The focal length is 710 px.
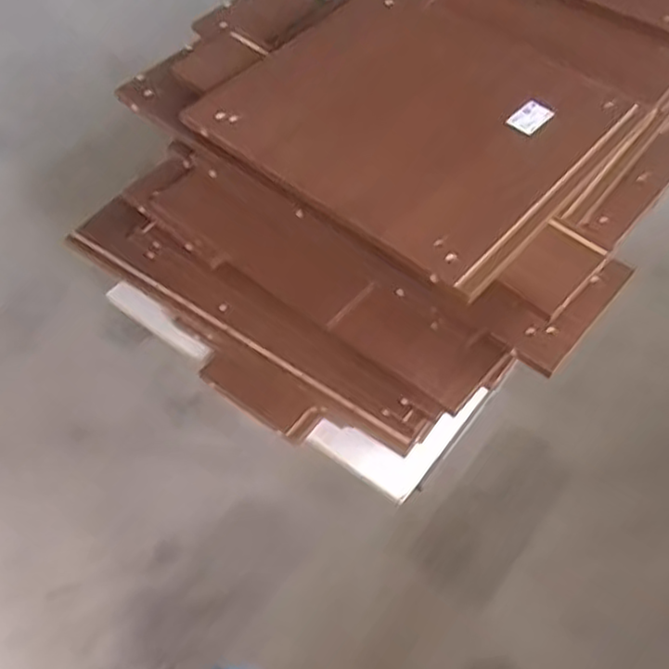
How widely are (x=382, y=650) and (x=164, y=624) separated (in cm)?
44.9

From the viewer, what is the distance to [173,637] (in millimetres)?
1427

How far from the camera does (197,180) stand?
1.093 meters

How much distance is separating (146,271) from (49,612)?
78.1 cm

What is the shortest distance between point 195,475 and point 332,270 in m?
0.737

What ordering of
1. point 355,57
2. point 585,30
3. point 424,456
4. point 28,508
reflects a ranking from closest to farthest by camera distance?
1. point 424,456
2. point 355,57
3. point 585,30
4. point 28,508

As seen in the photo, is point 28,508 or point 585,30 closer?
point 585,30

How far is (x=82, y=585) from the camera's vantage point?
1474mm

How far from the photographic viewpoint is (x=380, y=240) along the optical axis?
2.929ft

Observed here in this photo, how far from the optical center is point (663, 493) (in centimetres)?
155.2

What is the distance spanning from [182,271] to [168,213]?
0.315 feet

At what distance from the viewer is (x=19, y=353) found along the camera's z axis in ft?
5.882

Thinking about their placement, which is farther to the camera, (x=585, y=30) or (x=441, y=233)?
(x=585, y=30)

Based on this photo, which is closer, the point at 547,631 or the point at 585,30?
the point at 585,30

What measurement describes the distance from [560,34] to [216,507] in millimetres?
1129

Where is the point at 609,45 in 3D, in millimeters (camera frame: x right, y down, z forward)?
(464, -487, 1211)

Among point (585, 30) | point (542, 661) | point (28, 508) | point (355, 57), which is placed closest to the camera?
point (355, 57)

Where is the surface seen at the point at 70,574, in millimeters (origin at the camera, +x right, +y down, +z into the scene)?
(-555, 504, 1489)

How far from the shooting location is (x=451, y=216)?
2.974 feet

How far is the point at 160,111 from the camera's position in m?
1.179

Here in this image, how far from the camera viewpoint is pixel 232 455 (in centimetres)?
156.1

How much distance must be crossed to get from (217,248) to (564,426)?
3.277ft

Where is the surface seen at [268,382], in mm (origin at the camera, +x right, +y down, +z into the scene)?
(-100, 73, 1078)
